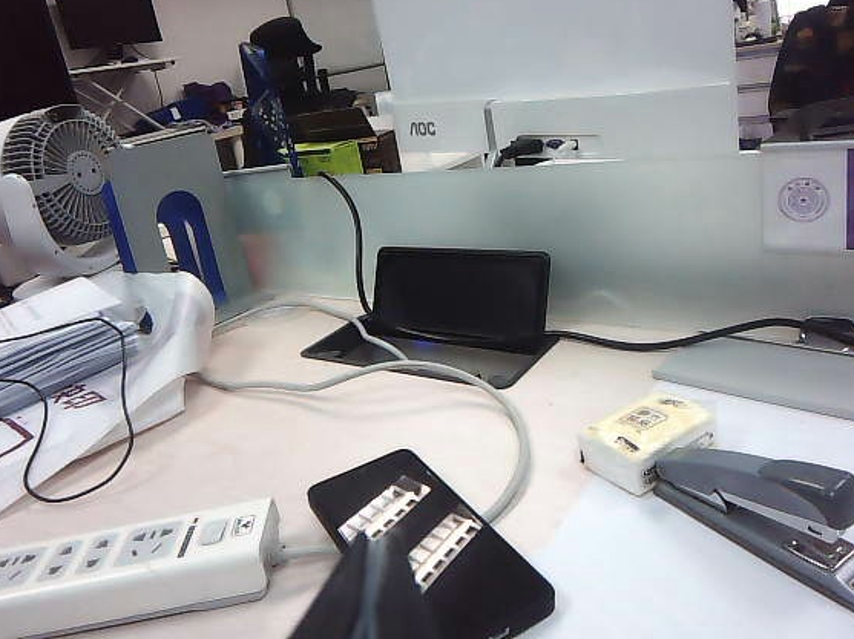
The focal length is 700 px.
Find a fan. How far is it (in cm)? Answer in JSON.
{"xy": [42, 187], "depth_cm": 96.1}
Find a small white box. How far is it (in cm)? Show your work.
Position in the image: (644, 442)
Edges: (592, 472), (711, 412)
Apparent size = √((711 - 592)² + (472 - 412)²) = 133 px
True size ≈ 8.9 cm
Distance from the camera = focal length · true size / apparent size = 700 · 8.9 / 133 = 46.8 cm
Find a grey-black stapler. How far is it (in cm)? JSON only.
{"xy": [778, 509], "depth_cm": 36.7}
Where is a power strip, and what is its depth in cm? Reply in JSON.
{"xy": [112, 564], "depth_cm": 41.8}
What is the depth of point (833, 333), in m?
0.569
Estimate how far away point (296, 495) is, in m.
0.513
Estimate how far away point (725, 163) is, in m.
0.580
